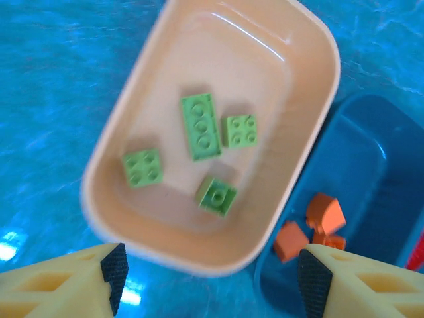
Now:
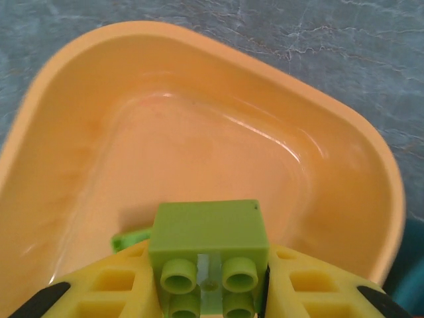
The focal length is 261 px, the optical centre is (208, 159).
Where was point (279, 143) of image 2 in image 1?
[273, 51]
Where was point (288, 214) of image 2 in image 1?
[276, 94]
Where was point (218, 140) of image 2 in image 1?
[239, 46]
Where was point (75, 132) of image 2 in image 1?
[169, 23]
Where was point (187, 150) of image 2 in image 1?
[221, 50]
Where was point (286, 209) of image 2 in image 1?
[275, 91]
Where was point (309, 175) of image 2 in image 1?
[288, 70]
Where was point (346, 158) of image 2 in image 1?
[311, 48]
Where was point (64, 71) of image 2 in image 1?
out of view
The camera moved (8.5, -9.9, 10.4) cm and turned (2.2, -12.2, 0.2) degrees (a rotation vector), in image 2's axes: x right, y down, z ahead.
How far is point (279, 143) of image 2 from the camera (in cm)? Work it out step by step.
In image 1: (273, 51)
Lens distortion: small
Without the rotation = (273, 51) rotated by (-2.2, 12.2, -0.2) degrees = (334, 54)
Parallax in y = 54 - 143 = -89 px
Pixels from centre = 54 - 159 = -105 px
Depth = (focal length · move down - pixels from centre · move ahead) / parallax = (261 · (-9.9) - (-105) · 10.4) / (-89) = (-2583.9 - (-1092)) / (-89) = -1491.9 / (-89) = 16.8 cm
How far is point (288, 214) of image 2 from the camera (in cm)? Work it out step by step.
In image 1: (276, 94)
Lens distortion: small
Without the rotation = (276, 94) rotated by (-2.2, 12.2, -0.2) degrees = (339, 99)
Parallax in y = 99 - 214 = -115 px
Pixels from centre = 99 - 159 = -60 px
Depth = (focal length · move down - pixels from centre · move ahead) / parallax = (261 · (-9.9) - (-60) · 10.4) / (-115) = (-2583.9 - (-624)) / (-115) = -1959.9 / (-115) = 17.0 cm
